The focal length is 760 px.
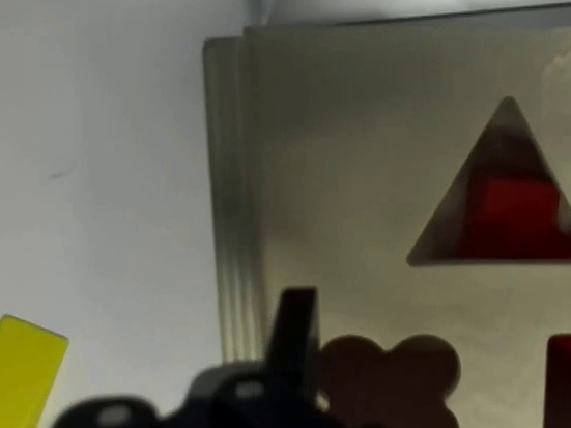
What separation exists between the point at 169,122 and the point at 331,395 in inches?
6.26

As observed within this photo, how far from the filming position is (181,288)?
1.067 feet

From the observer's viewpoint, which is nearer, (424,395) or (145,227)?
(424,395)

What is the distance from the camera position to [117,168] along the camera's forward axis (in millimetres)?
317

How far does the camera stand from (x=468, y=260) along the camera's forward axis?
18.6 cm

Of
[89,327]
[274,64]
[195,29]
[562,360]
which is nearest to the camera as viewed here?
[274,64]

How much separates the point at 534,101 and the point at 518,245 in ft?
0.13

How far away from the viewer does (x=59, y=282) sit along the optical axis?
327mm

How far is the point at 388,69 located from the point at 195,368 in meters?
0.20

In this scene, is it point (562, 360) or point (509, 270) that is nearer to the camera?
point (509, 270)

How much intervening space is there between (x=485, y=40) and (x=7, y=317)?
23.9 centimetres

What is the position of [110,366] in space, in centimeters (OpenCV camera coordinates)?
(-7.3, 6.5, 33.3)

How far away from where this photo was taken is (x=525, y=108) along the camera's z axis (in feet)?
0.57

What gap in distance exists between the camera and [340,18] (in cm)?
28.2

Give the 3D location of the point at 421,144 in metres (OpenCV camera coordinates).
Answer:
(0.032, -0.016, 0.177)

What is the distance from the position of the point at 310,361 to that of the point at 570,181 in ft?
0.27

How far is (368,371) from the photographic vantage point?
18.7 cm

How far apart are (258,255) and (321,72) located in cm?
4.5

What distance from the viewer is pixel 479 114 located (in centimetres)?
17.5

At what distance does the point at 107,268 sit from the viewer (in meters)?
0.33

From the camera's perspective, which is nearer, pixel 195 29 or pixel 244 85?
pixel 244 85

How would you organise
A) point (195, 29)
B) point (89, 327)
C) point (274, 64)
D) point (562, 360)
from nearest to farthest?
point (274, 64), point (562, 360), point (195, 29), point (89, 327)

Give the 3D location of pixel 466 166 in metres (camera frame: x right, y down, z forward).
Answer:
(0.045, -0.012, 0.184)
